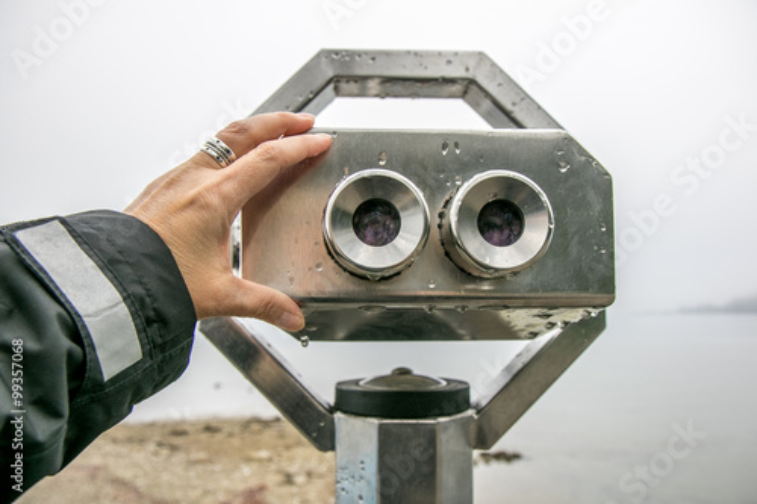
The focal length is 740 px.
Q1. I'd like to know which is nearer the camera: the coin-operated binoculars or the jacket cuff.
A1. the jacket cuff

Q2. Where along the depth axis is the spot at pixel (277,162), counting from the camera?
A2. approximately 60.9cm

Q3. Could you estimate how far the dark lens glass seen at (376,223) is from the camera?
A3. approximately 61.1cm

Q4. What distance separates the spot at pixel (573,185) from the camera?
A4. approximately 63.5cm

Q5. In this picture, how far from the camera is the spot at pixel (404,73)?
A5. approximately 79.7cm

